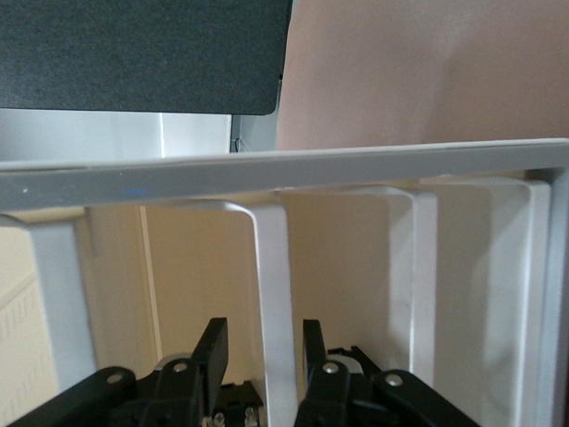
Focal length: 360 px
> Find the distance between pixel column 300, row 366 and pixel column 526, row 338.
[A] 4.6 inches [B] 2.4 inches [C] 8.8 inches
[A]
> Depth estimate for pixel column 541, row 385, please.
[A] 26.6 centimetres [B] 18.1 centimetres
[B]
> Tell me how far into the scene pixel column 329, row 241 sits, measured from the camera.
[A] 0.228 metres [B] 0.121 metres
[A]
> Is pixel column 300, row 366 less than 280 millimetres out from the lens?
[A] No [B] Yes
[B]
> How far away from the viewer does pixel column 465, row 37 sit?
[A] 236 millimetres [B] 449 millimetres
[A]
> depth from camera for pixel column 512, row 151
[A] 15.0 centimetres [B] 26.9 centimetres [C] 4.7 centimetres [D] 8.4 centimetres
[A]
